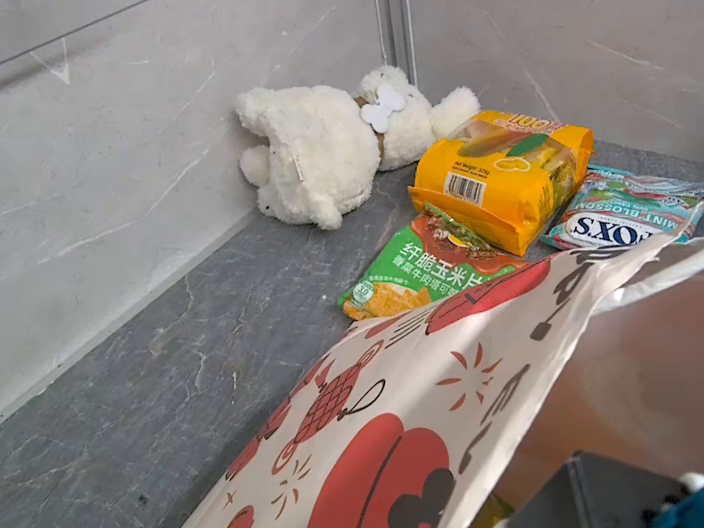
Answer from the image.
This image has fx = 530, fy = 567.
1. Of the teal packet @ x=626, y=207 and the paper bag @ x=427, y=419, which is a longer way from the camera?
teal packet
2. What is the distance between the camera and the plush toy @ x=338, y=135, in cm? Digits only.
56.3
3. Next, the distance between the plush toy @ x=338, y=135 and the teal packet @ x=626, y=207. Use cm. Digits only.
30.3
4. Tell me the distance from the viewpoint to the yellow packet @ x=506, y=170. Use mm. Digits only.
519
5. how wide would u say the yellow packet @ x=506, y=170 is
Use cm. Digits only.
14.3
